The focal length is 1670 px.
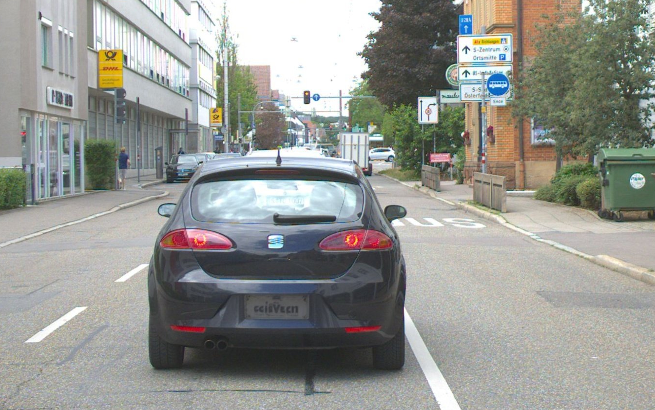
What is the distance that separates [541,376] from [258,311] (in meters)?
2.15

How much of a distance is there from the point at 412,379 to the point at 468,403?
2.76 ft

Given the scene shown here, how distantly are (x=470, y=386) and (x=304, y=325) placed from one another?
3.87ft

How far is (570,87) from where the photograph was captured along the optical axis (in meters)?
39.2

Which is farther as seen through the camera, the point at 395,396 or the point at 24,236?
the point at 24,236

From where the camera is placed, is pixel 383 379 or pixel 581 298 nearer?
pixel 383 379

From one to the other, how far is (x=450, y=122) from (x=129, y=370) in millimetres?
63189

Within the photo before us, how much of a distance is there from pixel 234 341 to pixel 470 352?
2763 mm

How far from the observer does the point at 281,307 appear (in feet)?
33.9

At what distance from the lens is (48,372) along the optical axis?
37.7 ft

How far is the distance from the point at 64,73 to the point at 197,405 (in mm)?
40285

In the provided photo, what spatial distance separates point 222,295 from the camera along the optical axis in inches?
408

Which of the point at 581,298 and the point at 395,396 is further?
the point at 581,298

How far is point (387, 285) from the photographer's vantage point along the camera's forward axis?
10.5m

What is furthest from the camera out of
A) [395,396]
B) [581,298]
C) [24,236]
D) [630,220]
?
[630,220]

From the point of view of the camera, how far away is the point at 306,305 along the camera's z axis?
1038 centimetres

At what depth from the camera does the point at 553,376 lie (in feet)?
37.3

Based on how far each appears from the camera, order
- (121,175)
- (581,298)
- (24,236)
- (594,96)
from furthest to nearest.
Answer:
(121,175), (594,96), (24,236), (581,298)

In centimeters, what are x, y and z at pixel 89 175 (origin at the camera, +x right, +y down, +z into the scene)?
(-787, -96, 5530)

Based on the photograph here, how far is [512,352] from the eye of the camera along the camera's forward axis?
41.6ft

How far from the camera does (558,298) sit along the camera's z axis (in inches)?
684

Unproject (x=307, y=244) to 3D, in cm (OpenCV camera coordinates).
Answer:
(-13, 25, 1056)

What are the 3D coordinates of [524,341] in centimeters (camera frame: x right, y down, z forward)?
(158, 108, 1339)
